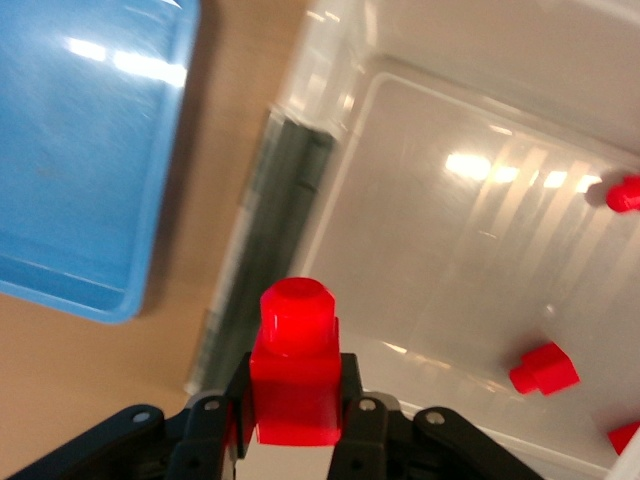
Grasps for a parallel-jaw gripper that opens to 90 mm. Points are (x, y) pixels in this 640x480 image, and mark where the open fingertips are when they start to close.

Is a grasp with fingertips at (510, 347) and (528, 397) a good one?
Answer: Yes

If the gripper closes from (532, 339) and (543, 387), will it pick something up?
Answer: Yes

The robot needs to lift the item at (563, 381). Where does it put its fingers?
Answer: [[530, 394], [546, 330]]

